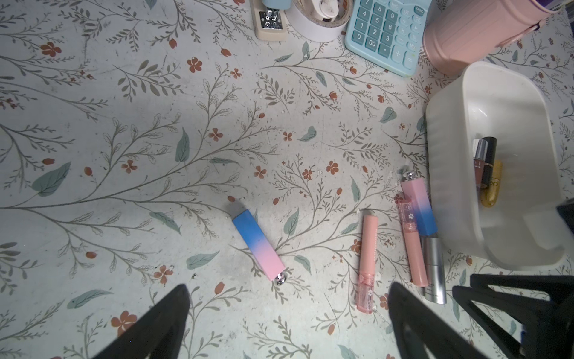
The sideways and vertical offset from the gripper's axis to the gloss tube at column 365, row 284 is 91 millimetres to the right and 118 millimetres down.
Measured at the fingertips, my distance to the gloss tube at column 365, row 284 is 175 millimetres.
